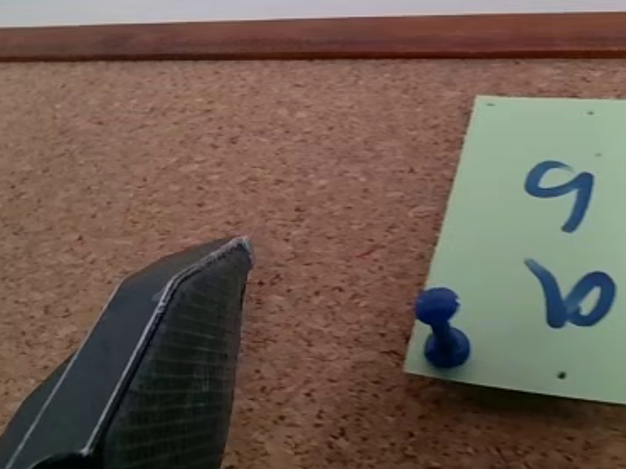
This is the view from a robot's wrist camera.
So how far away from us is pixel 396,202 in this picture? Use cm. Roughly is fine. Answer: Somewhere near 14 centimetres.
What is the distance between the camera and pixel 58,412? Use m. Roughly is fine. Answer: 0.06 metres from the camera.
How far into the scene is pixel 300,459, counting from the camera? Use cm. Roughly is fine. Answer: It's roughly 11 centimetres from the lens.
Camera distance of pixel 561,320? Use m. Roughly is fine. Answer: Somewhere near 0.11 metres.
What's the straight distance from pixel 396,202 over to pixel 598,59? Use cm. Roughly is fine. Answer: ~7 centimetres
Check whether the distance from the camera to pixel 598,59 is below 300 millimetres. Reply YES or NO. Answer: YES.
